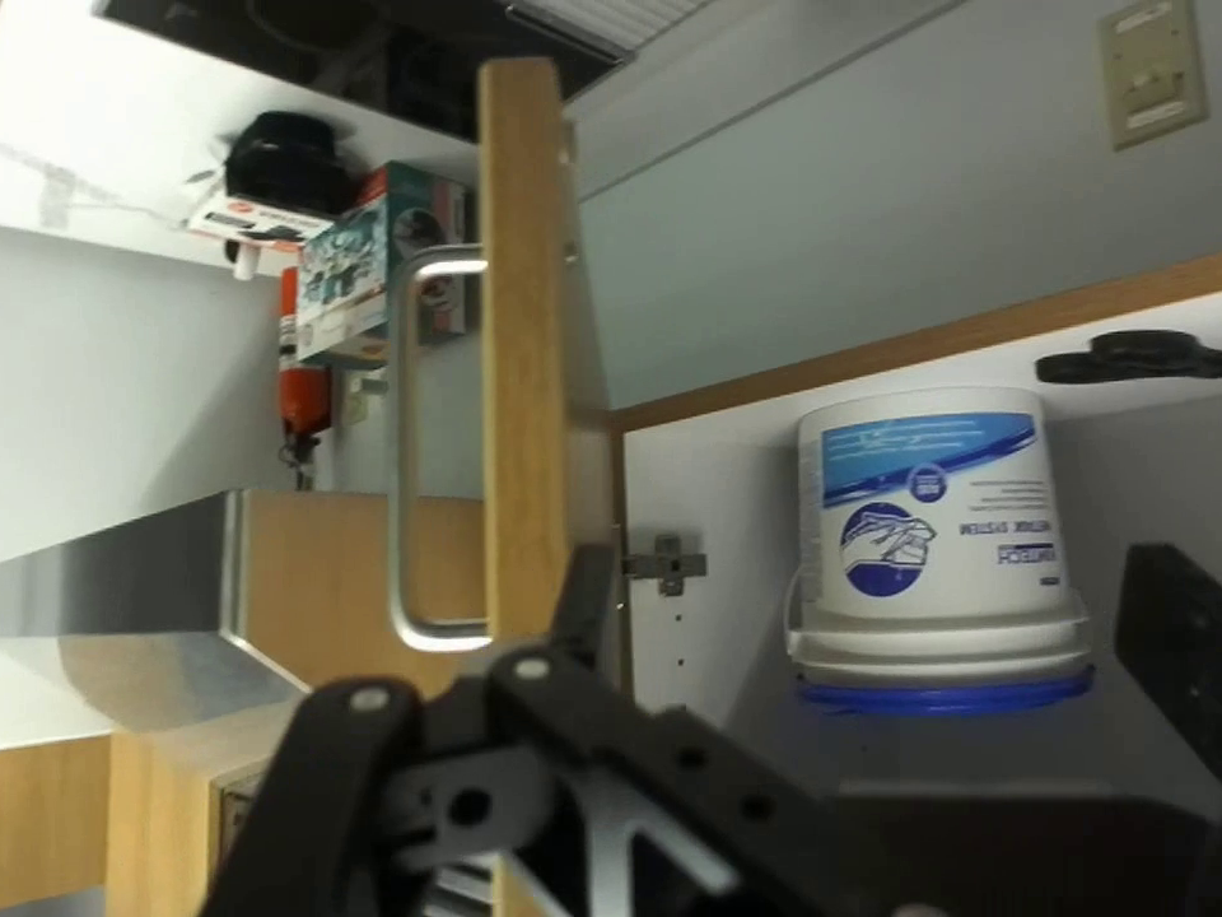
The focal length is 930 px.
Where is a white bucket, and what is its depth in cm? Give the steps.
Pixel: (931, 522)
Edges: (799, 565), (1062, 538)
Span in pixels = sqrt((1062 - 799)^2 + (565 - 538)^2) = 264 px
True span: about 16.2 cm
Depth = focal length * true span / span in pixels = 930 * 16.2 / 264 = 57.1 cm
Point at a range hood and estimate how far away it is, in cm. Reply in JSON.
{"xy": [155, 587], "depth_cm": 58.4}
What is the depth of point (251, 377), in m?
1.76
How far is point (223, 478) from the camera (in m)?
1.71
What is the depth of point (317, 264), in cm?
146.3
